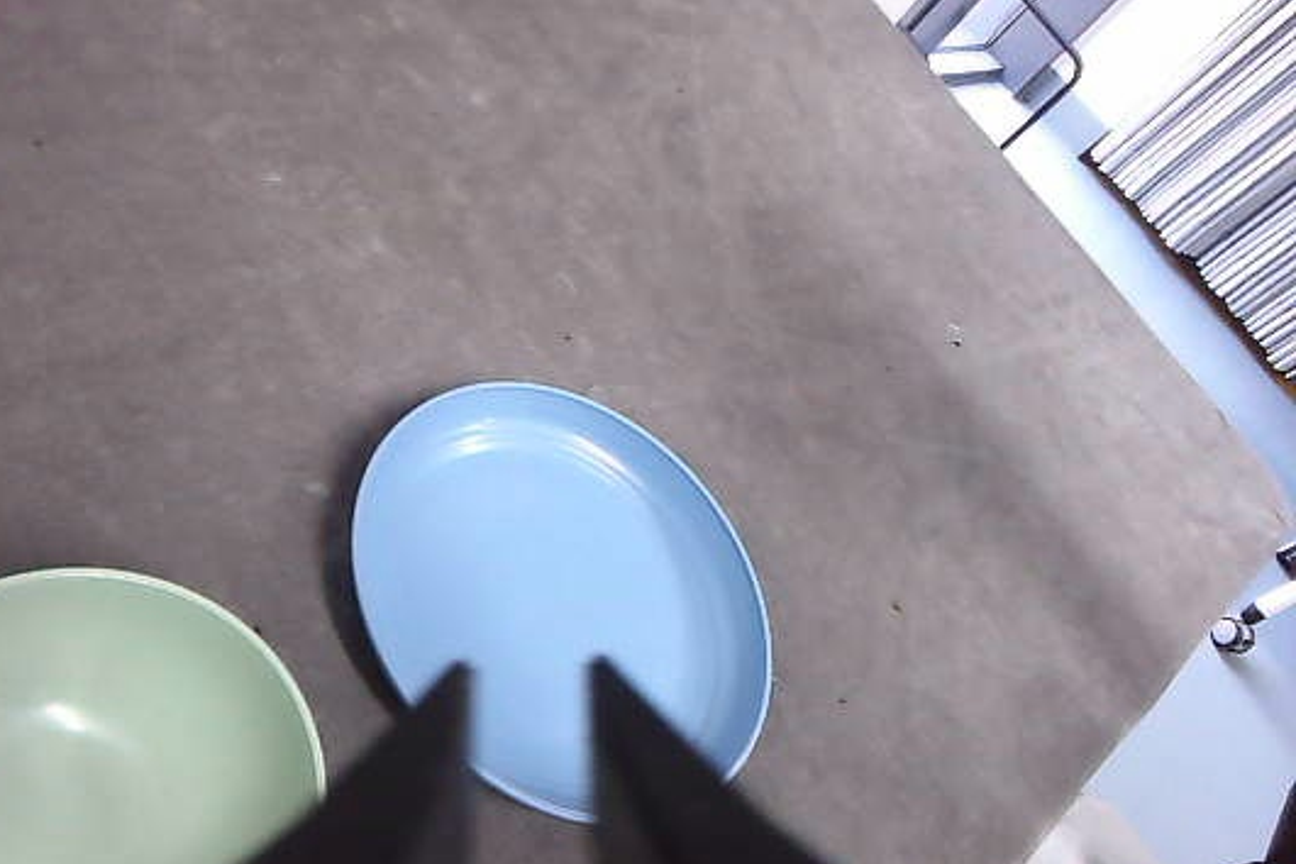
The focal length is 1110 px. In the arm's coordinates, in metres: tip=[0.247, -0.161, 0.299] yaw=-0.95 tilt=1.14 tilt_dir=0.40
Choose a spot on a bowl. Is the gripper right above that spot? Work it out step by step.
Bowl: pixel (59, 787)
Where the gripper would land: below the image
Error right in the image ≈ -0.042 m
Error up in the image ≈ 0.088 m
Image right, in the arm's axes = (cos(yaw), sin(yaw)) = (cos(-0.95), sin(-0.95)) = (0.582, -0.813)
Image up, in the arm's axes = (-sin(yaw), cos(yaw)) = (0.813, 0.582)
Move = error right × image right + error up × image up = -0.042 × (0.582, -0.813) + 0.088 × (0.813, 0.582) = (0.047, 0.085) m
Goal = tip + move = (0.247, -0.161) + (0.047, 0.085) = (0.294, -0.076) m
Length of the move = √(0.047² + 0.085²) = 0.097 m
Lined up (within 0.02 m)? 0.097 ≥ 0.02, so no
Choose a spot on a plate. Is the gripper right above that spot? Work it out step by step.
Plate: pixel (562, 599)
Where the gripper would land: below the image
Error right in the image ≈ 0.135 m
Error up in the image ≈ 0.202 m
Image right, in the arm's axes = (cos(yaw), sin(yaw)) = (cos(-0.95), sin(-0.95)) = (0.582, -0.813)
Image up, in the arm's axes = (-sin(yaw), cos(yaw)) = (0.813, 0.582)
Move = error right × image right + error up × image up = 0.135 × (0.582, -0.813) + 0.202 × (0.813, 0.582) = (0.243, 0.008) m
Goal = tip + move = (0.247, -0.161) + (0.243, 0.008) = (0.490, -0.153) m
Length of the move = √(0.243² + 0.008²) = 0.243 m
Lined up (within 0.02 m)? 0.243 ≥ 0.02, so no
